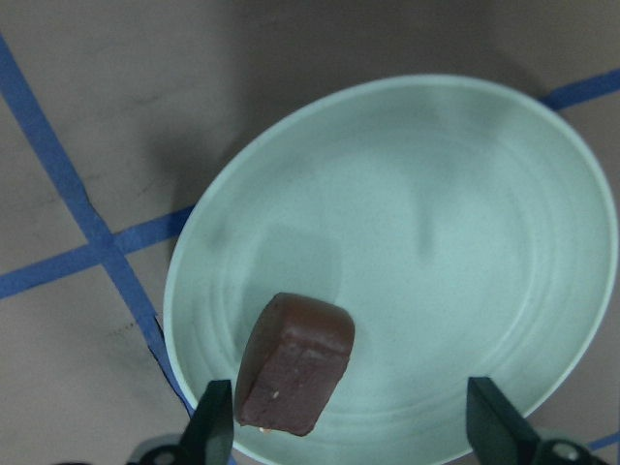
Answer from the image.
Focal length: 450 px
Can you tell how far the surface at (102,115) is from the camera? 17 centimeters.
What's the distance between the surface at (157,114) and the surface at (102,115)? 2 centimeters.
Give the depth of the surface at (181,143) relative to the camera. 17 centimeters.
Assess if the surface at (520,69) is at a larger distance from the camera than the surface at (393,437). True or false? False.
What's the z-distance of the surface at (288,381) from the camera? 17 centimeters.
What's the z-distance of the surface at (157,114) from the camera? 17 centimeters.
